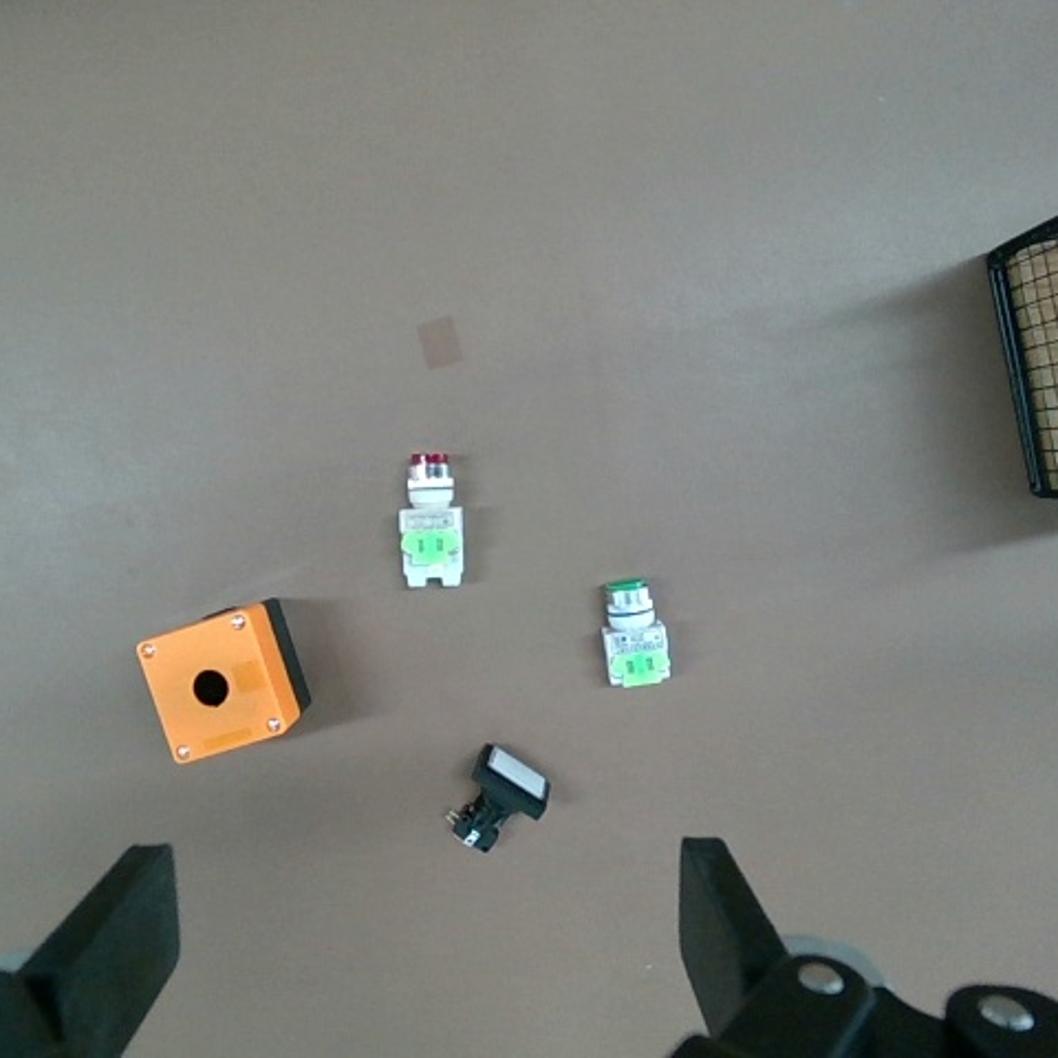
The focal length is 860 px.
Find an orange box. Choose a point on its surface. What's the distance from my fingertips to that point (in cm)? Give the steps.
Where the fingertips would meet: at (433, 861), depth ≈ 16.4 cm
Orange box: at (228, 688), depth ≈ 51.2 cm
Ahead = object depth - fingertip depth = 51.2 - 16.4 = 34.8 cm
Right of the fingertips ≈ -14.5 cm
Down from the fingertips ≈ 2.8 cm
Straight-line distance = sqrt(ahead^2 + right^2 + down^2) = sqrt(34.8^2 + (-14.5)^2 + 2.8^2) = 37.8 cm
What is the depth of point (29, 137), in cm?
54.4
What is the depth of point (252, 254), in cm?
54.3
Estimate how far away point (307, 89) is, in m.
0.535
